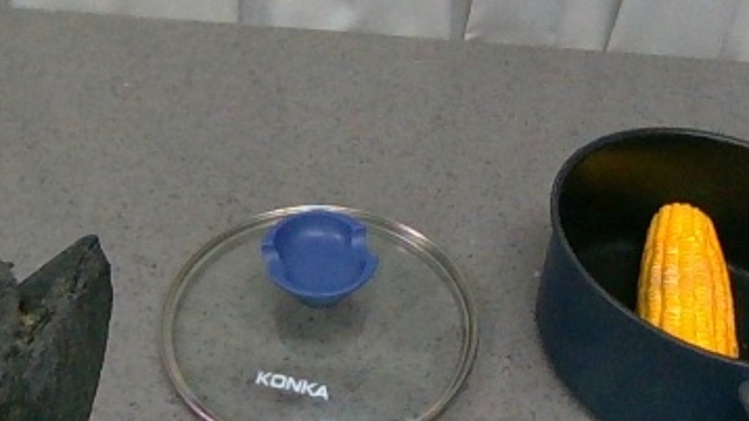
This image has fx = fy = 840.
(1) What's the grasp width for the blue knob (centimeters)?
Solution: 5.4cm
(2) Estimate the distance between the camera and the corn. I need it in centimeters.
Solution: 42.3cm
(3) how far between the corn at (685, 275) and the blue knob at (319, 258)
I need it in centimeters.
Solution: 18.7cm
